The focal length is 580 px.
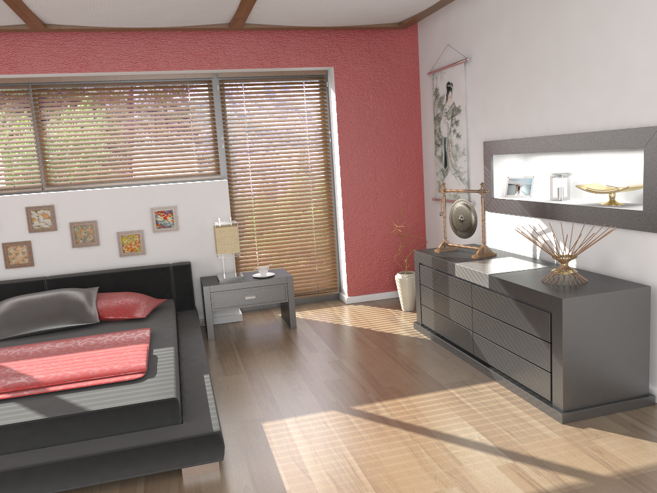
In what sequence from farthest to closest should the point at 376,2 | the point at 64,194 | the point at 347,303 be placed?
the point at 347,303
the point at 64,194
the point at 376,2

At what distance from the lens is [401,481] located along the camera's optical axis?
2.36 meters

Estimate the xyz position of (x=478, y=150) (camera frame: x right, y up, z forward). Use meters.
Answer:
(1.13, 0.72, 4.36)

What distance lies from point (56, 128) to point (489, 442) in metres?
4.04

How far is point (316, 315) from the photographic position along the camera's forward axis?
16.3 feet

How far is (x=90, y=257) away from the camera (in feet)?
15.0

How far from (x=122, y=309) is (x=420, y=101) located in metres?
3.11

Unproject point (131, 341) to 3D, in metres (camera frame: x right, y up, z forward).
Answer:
(-1.16, -0.56, 3.38)

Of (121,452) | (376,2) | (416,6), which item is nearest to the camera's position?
(121,452)

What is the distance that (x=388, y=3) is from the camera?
154 inches

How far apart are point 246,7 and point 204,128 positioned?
131 cm

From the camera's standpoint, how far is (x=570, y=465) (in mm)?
2393

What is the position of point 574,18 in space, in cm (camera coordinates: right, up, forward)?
(137, 127, 322)

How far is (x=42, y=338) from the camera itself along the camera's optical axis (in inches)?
144

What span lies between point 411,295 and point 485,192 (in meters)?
1.36

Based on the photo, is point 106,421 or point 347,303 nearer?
point 106,421

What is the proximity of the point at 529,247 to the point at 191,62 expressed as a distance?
2.98 metres

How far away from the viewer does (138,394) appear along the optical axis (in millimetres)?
2646

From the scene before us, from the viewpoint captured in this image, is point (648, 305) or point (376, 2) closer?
point (648, 305)

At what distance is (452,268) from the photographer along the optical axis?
373 cm

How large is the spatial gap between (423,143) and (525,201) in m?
1.65

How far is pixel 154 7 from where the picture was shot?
3602mm

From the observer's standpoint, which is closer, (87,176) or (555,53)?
(555,53)
